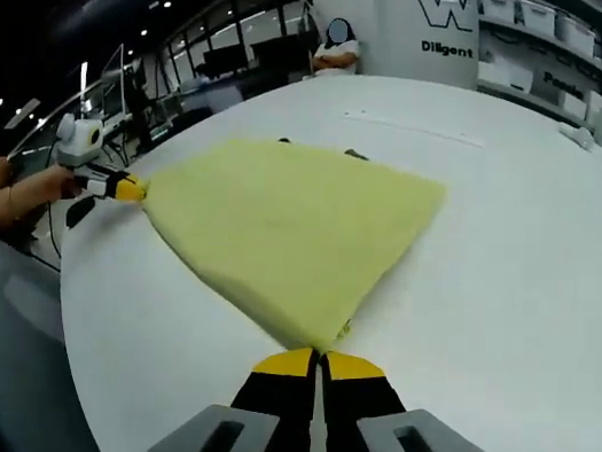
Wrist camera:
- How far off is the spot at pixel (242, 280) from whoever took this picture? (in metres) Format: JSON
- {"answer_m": 0.165}
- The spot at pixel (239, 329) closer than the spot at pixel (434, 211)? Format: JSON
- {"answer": true}
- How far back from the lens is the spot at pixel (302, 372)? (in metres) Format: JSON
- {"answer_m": 0.082}
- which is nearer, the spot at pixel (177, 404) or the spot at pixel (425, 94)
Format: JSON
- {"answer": "spot at pixel (177, 404)"}
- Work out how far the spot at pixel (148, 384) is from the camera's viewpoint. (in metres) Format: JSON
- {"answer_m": 0.119}
